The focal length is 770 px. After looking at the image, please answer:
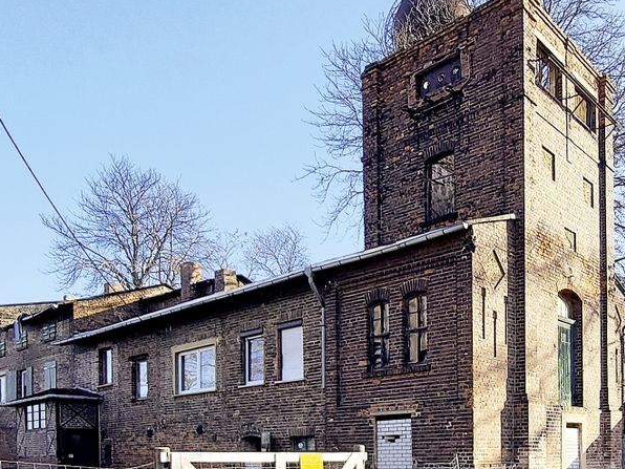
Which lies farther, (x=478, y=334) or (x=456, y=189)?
(x=456, y=189)

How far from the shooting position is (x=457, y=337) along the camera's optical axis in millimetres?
16115

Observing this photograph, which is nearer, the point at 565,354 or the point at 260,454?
the point at 260,454

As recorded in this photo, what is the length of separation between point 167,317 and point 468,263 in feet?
35.0

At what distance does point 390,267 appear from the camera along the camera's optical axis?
57.5 feet

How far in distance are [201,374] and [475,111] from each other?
10.5 meters

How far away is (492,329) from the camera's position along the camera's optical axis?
54.3 ft

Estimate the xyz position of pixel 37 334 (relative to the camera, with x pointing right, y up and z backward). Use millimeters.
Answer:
(-11828, -4273, -32330)

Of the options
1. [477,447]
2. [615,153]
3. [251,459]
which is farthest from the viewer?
[615,153]

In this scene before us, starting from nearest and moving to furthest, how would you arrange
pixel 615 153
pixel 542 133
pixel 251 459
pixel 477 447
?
pixel 251 459, pixel 477 447, pixel 542 133, pixel 615 153

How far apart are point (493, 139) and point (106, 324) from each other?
57.9 ft

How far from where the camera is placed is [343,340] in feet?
59.7

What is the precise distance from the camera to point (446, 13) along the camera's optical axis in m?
23.1

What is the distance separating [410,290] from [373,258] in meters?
1.14

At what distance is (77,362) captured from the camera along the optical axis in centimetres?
2861

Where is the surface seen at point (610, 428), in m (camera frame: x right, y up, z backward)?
(7.76, -5.08, -20.67)

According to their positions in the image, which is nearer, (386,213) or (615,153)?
(386,213)

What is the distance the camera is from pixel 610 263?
2180 centimetres

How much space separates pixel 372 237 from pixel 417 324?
419 centimetres

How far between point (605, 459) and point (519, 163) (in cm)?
831

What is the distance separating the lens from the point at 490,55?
1901cm

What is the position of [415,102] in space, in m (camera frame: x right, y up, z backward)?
(2.66, 3.42, -20.67)

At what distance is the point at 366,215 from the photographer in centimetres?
2114
